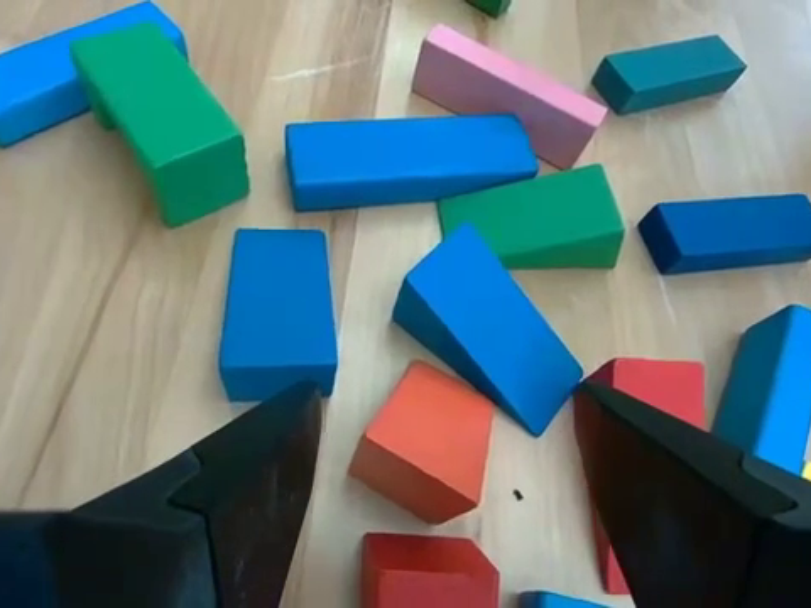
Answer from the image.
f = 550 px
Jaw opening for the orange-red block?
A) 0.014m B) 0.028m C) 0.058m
B
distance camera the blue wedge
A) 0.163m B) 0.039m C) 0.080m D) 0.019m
A
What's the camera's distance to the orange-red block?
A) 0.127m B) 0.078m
A
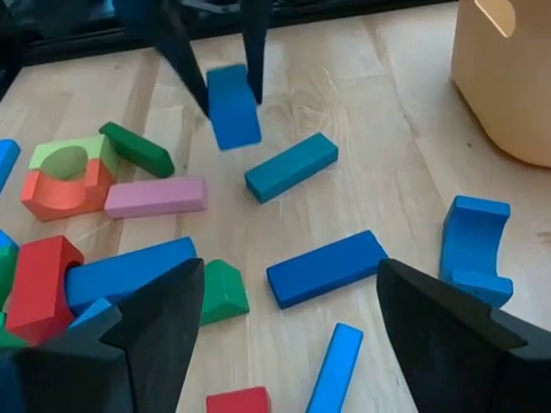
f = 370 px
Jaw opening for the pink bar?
0.027m.
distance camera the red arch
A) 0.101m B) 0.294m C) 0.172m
B
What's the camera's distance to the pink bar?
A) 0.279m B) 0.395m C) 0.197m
A
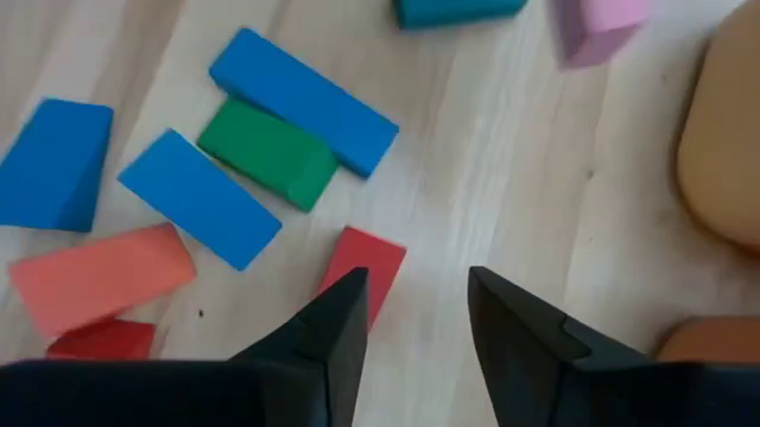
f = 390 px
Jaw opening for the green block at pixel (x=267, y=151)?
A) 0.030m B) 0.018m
A
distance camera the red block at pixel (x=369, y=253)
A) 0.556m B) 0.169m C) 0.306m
B
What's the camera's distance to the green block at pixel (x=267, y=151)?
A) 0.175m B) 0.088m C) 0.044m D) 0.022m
A
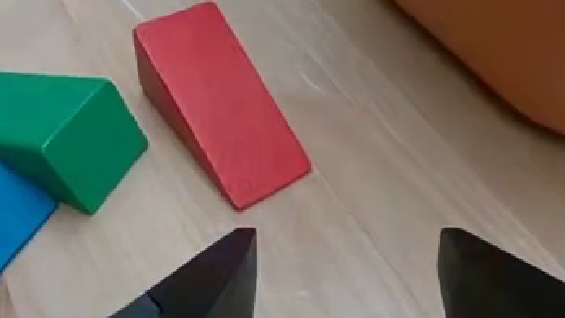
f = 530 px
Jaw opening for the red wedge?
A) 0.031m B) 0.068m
A
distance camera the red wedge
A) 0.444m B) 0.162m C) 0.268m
B
